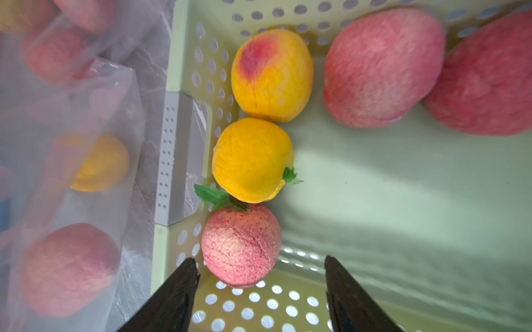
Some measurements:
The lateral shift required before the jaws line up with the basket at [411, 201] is 11.6 cm right.
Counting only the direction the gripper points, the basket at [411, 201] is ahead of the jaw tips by 5.5 cm.
